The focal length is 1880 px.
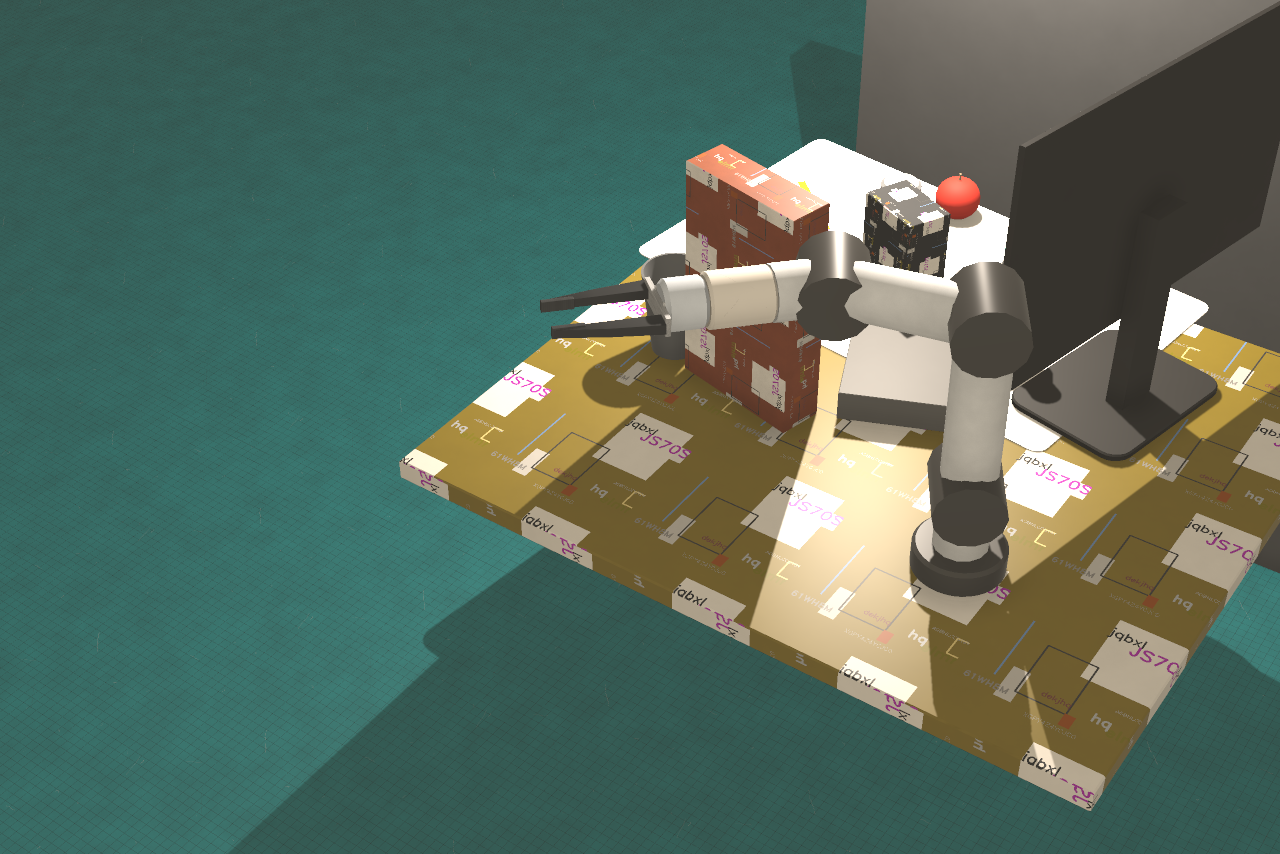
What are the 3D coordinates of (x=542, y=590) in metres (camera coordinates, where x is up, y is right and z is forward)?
(-0.256, -0.153, 2.935)

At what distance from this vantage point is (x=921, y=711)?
6.249ft

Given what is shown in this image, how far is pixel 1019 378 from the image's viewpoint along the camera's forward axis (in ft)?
6.876

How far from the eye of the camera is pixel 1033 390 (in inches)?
90.28

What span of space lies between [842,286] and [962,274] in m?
0.123

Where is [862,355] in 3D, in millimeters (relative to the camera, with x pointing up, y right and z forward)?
(88, 273, 2302)

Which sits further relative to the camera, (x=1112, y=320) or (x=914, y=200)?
(x=914, y=200)

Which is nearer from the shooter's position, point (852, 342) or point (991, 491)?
point (991, 491)

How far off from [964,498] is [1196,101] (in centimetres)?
53.2

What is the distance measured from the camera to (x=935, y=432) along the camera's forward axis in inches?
88.59

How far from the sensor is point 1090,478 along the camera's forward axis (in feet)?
7.158

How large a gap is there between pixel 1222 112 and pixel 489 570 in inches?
53.64

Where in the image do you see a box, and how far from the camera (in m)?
(750,233), 2.131 m

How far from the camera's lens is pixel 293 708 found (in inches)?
108.16

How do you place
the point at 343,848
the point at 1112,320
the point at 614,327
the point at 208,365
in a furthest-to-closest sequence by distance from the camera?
the point at 208,365
the point at 343,848
the point at 1112,320
the point at 614,327

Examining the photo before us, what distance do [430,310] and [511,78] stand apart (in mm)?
904

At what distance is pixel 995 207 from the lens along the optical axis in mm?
2899

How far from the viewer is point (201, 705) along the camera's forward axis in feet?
9.034
